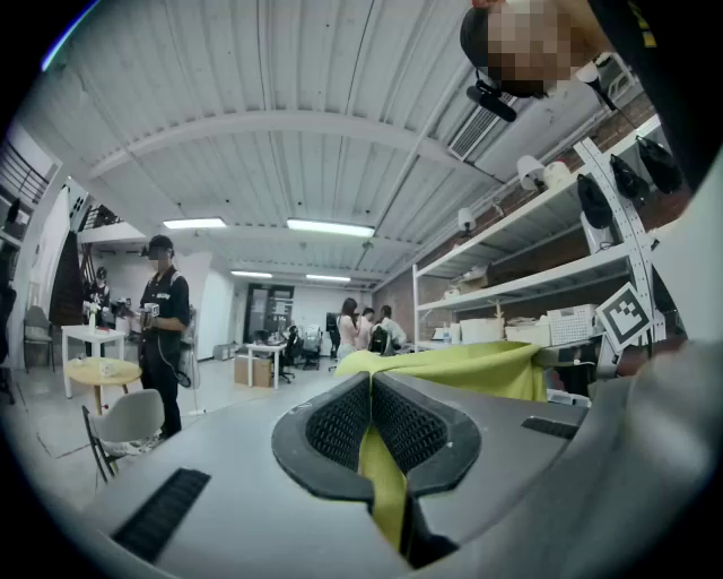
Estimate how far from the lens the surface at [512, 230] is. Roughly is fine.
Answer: The camera is separated from the surface at [512, 230] by 1.0 m.
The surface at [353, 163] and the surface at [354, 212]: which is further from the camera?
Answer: Of the surface at [353, 163] and the surface at [354, 212], the camera is farther from the surface at [354, 212].
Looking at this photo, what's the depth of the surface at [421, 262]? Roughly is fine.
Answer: The distance between the lens and the surface at [421, 262] is 3.3 m.
